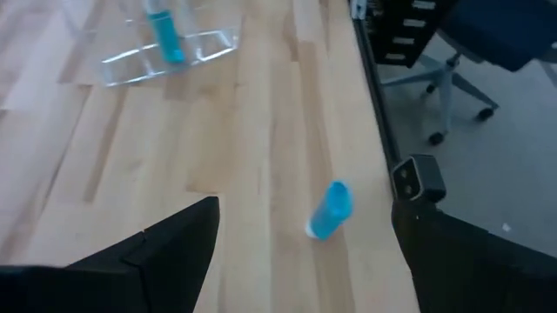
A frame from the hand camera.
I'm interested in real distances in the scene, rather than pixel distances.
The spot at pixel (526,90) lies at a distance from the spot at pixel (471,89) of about 20.0 in.
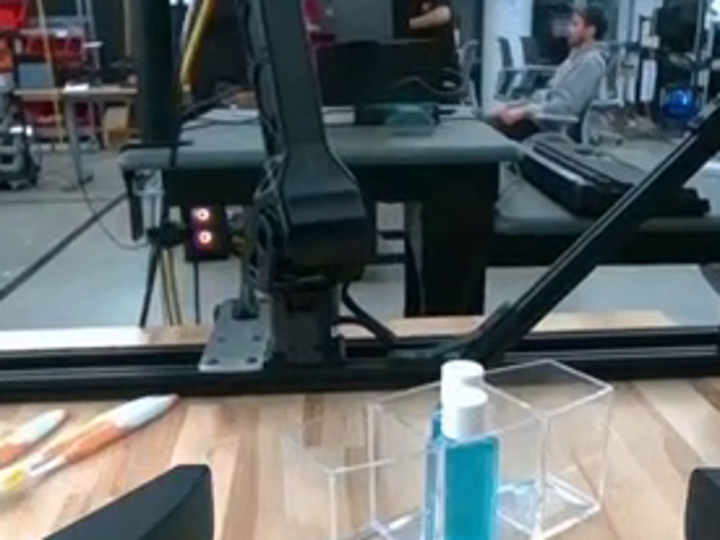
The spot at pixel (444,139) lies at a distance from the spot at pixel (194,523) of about 37.1 in.
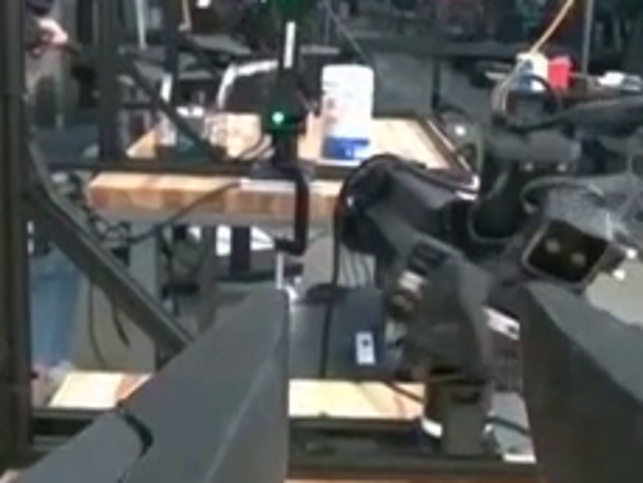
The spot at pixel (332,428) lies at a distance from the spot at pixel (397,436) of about 2.1 in.
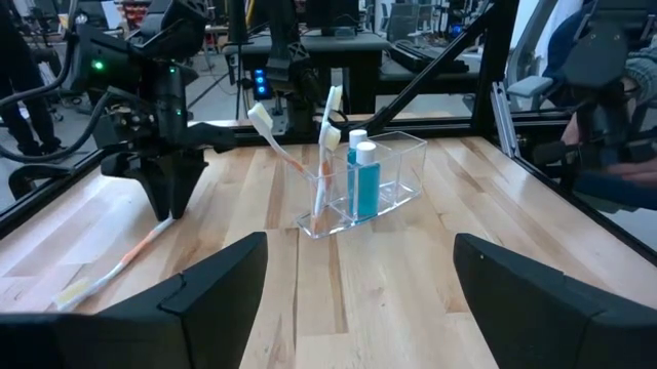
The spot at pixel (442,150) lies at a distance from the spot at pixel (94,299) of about 21.5 in.
